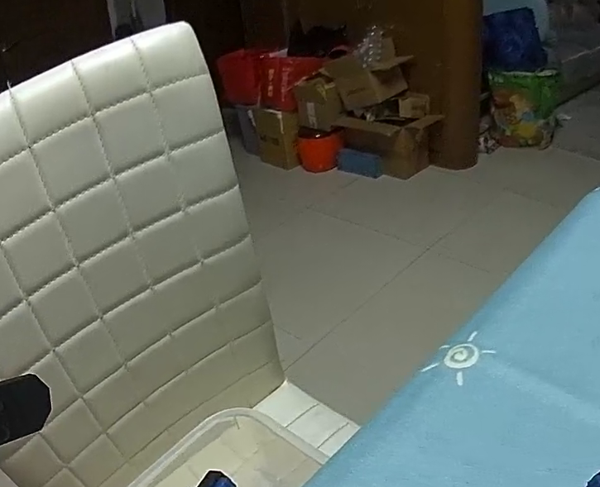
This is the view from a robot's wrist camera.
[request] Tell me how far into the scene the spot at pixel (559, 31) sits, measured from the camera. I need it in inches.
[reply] 132.2
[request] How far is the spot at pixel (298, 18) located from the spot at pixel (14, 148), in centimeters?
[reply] 222.8
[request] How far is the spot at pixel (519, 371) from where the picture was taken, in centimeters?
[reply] 28.6
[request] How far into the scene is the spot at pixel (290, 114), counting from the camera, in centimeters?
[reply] 233.4
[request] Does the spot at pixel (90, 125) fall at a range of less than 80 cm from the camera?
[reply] Yes
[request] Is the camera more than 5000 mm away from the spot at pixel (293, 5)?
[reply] No
